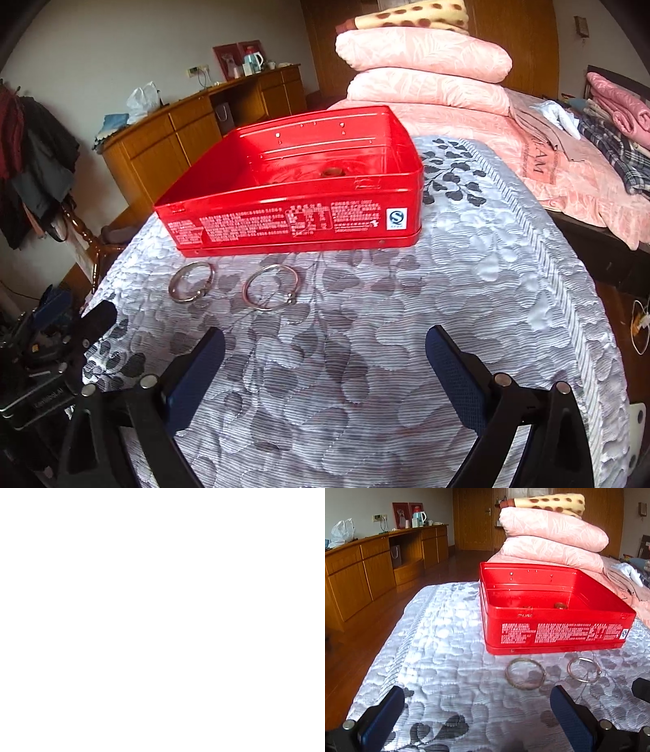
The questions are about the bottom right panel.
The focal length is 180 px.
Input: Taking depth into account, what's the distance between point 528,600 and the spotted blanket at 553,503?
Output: Just about 0.856 meters.
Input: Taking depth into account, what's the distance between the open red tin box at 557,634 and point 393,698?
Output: Just about 0.199 meters.
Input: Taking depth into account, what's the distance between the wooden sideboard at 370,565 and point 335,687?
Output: Just about 1.105 meters.
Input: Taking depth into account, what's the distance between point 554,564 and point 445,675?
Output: Just about 0.962 meters.
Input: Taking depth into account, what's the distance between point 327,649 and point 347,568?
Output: Just about 0.673 meters.
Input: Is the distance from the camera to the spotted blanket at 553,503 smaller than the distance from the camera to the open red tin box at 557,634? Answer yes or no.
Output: No.
